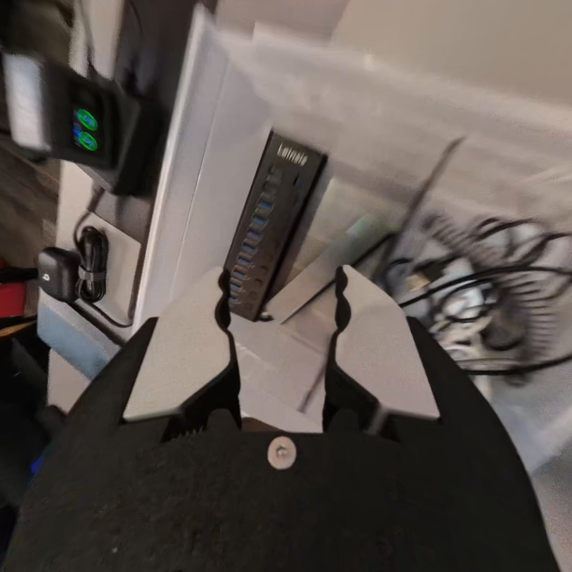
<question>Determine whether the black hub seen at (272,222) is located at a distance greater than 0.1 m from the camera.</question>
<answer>Yes</answer>
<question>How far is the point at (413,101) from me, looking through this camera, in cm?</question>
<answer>10.9 cm</answer>
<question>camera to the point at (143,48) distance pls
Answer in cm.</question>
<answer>24.8 cm</answer>
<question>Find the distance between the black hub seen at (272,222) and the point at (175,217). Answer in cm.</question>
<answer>7.7 cm</answer>
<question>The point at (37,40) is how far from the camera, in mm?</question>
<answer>1144 mm</answer>
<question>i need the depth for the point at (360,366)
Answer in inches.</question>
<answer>2.8 in</answer>
